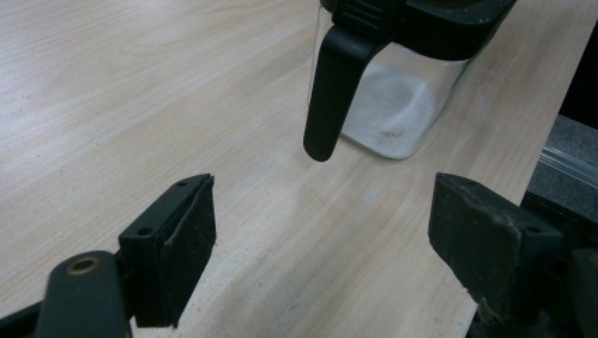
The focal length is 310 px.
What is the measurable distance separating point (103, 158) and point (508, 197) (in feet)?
0.72

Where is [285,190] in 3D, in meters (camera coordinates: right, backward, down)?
(-0.007, -0.158, 0.011)

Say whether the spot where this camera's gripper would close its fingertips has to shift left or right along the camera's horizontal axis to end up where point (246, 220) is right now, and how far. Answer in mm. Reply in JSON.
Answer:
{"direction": "left", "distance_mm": 35}

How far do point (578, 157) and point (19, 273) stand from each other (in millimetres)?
1140

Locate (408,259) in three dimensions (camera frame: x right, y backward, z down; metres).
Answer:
(0.051, -0.142, 0.042)

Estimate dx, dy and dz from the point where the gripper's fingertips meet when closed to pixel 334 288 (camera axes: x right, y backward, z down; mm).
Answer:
(6, -18, 44)

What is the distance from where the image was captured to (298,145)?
6.95 inches

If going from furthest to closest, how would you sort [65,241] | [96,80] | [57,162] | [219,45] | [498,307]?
[219,45]
[96,80]
[57,162]
[65,241]
[498,307]

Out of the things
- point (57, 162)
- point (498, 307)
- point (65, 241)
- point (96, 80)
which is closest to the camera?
point (498, 307)

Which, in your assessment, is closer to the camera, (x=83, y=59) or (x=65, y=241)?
(x=65, y=241)

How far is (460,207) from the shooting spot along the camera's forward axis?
8.0cm

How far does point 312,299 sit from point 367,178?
0.232 ft

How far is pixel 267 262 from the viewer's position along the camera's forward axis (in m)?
0.14

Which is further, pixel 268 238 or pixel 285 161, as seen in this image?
pixel 285 161

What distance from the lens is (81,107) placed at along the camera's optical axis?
180mm

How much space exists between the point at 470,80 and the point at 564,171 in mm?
875

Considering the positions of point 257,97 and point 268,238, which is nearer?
point 268,238

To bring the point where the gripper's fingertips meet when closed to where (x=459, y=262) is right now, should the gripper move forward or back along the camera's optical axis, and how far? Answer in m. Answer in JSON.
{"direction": "back", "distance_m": 0.033}

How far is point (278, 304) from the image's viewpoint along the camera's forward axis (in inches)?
4.95

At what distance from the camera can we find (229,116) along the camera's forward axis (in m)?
0.19

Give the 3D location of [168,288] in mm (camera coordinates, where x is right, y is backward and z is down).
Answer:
(-29, -68, 27)

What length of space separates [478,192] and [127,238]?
85 mm

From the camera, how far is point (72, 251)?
0.431ft

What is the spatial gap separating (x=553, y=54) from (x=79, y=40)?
14.98 inches

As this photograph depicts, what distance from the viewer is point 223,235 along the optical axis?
0.464 feet

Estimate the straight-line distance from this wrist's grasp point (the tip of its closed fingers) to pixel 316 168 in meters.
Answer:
0.06

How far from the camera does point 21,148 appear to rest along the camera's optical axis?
0.16 metres
